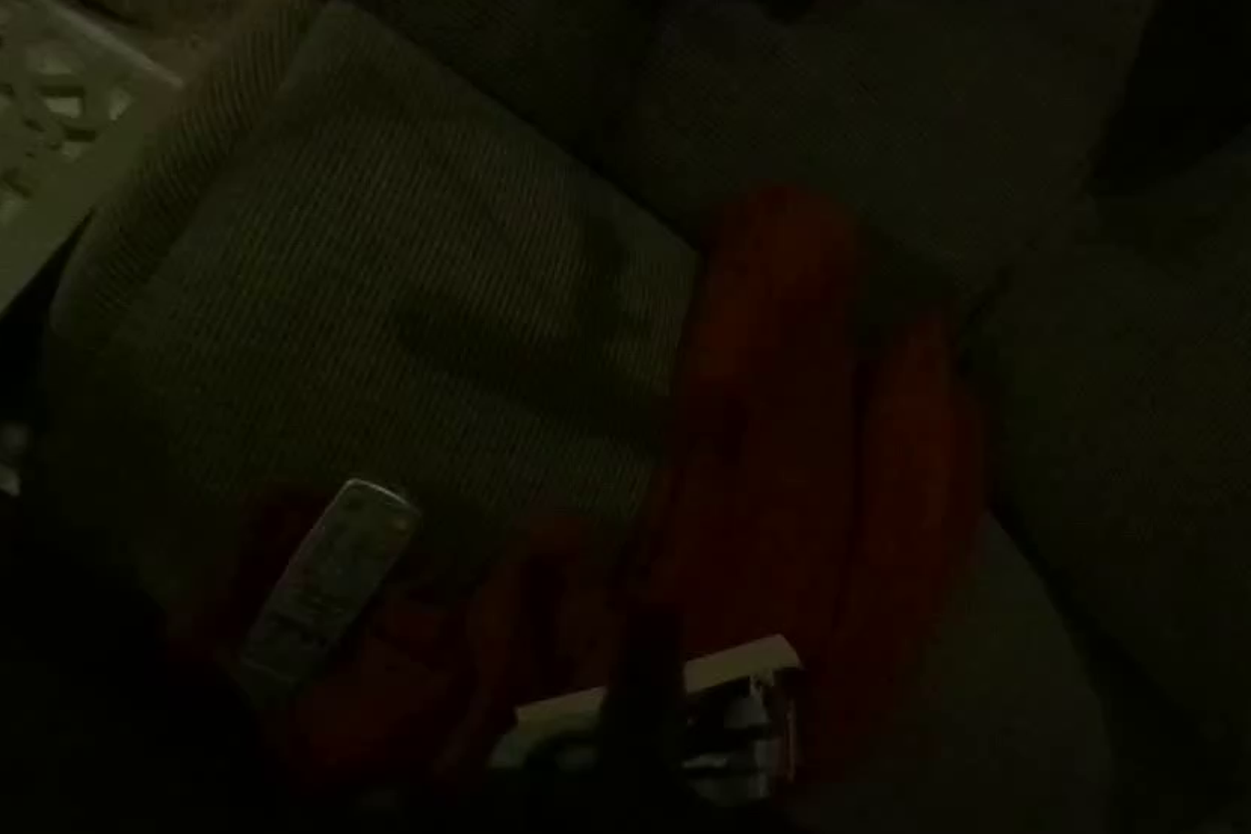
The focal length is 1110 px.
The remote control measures 4.7 centimetres across.
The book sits 68.3 centimetres from the camera.
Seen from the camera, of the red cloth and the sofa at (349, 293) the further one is the red cloth.
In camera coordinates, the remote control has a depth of 61.8 centimetres.
